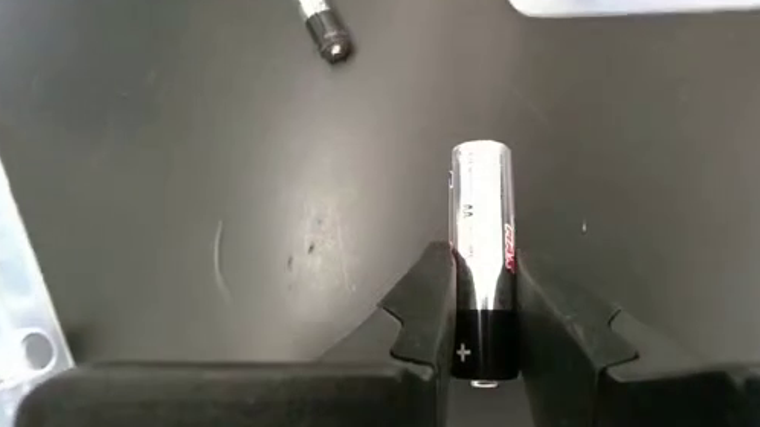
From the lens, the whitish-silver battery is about 4 in away.
